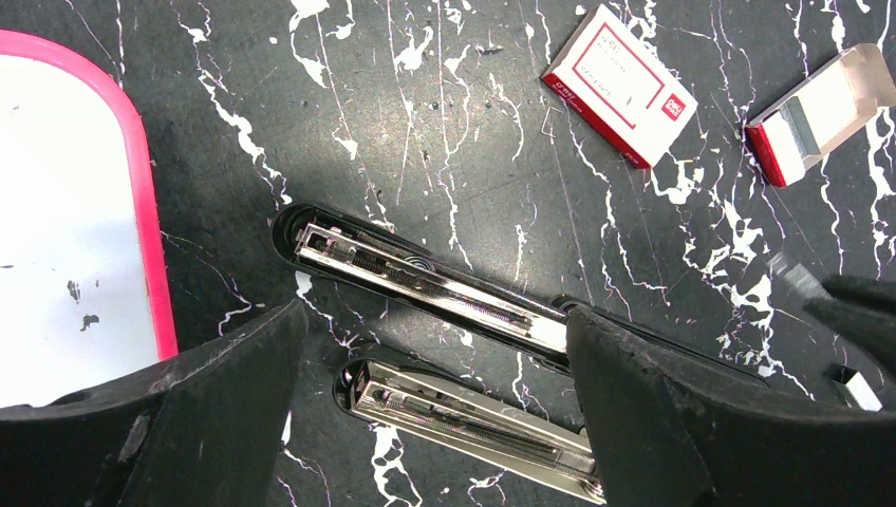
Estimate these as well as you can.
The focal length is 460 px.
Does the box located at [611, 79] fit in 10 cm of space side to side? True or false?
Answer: true
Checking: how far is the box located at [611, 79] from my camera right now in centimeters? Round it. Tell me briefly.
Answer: Close to 21 cm.
